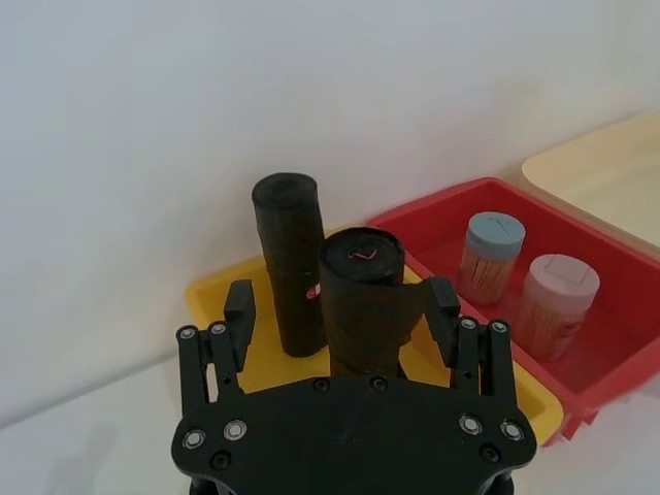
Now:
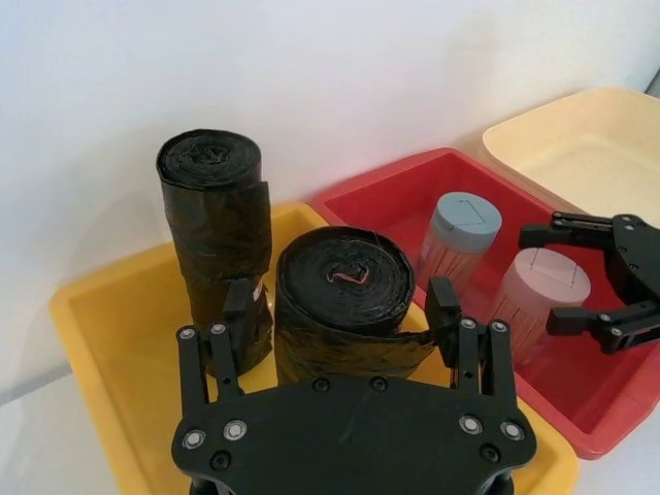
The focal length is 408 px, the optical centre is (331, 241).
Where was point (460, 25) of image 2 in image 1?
[484, 77]
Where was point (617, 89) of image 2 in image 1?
out of view
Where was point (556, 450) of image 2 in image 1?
[545, 402]
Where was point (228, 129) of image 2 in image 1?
[297, 171]
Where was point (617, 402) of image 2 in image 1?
[610, 374]
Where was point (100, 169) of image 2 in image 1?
[217, 203]
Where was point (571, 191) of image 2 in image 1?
[627, 210]
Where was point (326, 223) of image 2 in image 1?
hidden
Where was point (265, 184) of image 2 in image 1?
[319, 205]
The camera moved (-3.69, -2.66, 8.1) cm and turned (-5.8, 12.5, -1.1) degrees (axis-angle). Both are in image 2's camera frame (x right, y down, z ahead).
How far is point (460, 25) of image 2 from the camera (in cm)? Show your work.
Match in image 1: (484, 77)
Lens distortion: small
Without the rotation = (484, 77) rotated by (5.8, -12.5, 1.1) degrees = (397, 40)
Disparity in x = 397 - 460 = -63 px
Pixels from centre = 397 - 331 = 66 px
Depth = (focal length * move right - pixels from centre * move ahead) / disparity = (408 * (-3.69) - 66 * 8.1) / (-63) = (-1505.52 - 534.6) / (-63) = -2040.12 / (-63) = 32.4 cm
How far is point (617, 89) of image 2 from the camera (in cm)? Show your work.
Match in image 1: out of view, so can't triangulate
Depth: about 55.9 cm
